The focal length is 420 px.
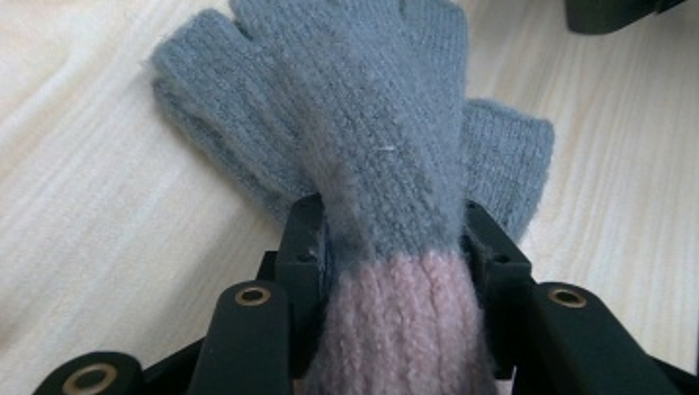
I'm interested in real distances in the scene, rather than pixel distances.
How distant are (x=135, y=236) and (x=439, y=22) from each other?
0.429ft

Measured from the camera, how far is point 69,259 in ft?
0.35

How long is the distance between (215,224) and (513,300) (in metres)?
0.08

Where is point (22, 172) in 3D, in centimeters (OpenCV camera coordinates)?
(-8.6, -0.7, 11.0)

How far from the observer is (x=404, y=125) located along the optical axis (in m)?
0.09

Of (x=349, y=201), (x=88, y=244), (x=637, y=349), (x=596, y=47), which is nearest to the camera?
(x=637, y=349)

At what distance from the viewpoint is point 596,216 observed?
0.16 m

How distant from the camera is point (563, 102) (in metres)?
0.17

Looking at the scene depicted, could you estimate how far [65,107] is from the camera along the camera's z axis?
4.68 inches

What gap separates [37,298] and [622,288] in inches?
7.12

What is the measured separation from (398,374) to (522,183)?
2.76 inches

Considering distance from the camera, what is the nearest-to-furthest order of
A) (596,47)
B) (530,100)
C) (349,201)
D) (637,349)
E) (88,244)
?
(637,349)
(349,201)
(88,244)
(530,100)
(596,47)

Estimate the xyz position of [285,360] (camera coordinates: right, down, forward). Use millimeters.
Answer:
(-8, 22, 55)

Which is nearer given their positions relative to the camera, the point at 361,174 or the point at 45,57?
the point at 361,174

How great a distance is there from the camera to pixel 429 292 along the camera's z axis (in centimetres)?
7.5

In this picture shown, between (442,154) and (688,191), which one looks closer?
(442,154)

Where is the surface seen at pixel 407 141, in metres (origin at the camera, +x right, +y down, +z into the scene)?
(0.012, -0.012, 0.091)

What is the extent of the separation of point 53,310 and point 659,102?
0.24 m

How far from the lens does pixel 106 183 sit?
0.12 metres

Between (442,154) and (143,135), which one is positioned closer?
(442,154)

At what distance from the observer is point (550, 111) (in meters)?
0.17

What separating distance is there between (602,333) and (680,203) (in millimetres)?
151

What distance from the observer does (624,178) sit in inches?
6.63
